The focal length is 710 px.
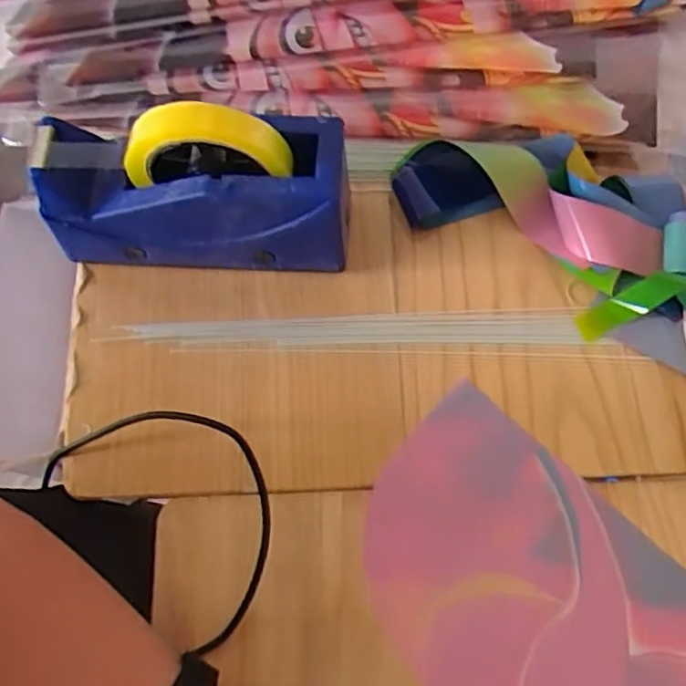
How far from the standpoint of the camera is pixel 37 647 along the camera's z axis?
0.348 meters

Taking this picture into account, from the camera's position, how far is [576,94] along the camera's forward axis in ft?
1.762

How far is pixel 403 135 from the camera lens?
544 millimetres

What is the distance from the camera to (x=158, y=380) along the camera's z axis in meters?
0.492

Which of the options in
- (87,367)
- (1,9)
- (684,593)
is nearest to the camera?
(684,593)

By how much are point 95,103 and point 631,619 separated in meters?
0.527

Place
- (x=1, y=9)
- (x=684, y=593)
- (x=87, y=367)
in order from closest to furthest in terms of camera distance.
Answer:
1. (x=684, y=593)
2. (x=87, y=367)
3. (x=1, y=9)

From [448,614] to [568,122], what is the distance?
0.364 metres

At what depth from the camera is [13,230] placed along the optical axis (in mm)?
573

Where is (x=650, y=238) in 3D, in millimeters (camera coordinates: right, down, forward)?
(227, -77, 522)

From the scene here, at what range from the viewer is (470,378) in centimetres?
48.3

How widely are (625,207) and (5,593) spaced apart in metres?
0.456

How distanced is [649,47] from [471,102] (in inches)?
5.94

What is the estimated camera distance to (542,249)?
0.522 meters

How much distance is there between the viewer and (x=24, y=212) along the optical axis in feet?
1.874

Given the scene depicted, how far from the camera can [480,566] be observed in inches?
17.71

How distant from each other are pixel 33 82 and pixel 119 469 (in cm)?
31.3

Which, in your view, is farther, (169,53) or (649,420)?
(169,53)

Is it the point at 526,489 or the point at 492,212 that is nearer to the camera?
the point at 526,489

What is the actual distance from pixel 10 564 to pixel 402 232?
0.336m

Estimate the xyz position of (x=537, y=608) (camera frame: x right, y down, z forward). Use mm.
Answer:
(121, 165, 440)

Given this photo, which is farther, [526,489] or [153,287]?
[153,287]

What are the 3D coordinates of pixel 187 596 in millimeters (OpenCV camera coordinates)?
(-96, 157, 438)
